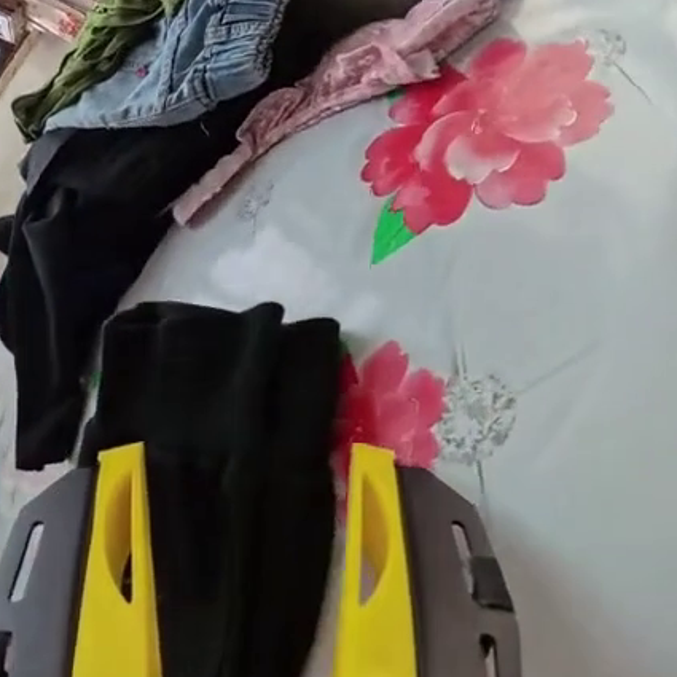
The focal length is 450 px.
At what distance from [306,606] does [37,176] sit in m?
0.838

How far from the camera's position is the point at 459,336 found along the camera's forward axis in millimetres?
293

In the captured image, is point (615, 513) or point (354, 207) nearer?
point (615, 513)

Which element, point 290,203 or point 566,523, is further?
point 290,203

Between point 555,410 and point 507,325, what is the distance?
62 millimetres

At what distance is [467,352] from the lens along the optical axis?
0.285 m

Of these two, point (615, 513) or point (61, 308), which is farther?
point (61, 308)

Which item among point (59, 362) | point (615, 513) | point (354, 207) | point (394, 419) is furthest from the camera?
point (59, 362)

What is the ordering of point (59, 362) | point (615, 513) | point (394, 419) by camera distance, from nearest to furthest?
point (615, 513) < point (394, 419) < point (59, 362)

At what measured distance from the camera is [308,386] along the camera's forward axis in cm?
31.7

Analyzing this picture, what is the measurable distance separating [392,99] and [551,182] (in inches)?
8.62

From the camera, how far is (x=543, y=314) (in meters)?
0.267

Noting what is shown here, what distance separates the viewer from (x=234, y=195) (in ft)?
1.886

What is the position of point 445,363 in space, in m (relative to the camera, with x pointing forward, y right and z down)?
(0.290, 0.068, 0.014)

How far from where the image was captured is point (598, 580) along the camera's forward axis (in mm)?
180

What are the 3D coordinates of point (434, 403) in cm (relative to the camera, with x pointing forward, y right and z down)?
(28.1, 6.0, 3.9)

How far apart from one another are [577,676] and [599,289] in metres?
0.203

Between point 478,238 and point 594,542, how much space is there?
20.8 centimetres

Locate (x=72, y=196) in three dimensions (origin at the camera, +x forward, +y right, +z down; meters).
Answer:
(0.662, -0.424, -0.263)

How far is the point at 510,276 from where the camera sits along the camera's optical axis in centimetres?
29.2

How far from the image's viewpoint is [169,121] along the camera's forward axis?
576 mm

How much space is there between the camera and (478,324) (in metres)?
0.290

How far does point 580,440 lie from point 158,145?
63.1 cm
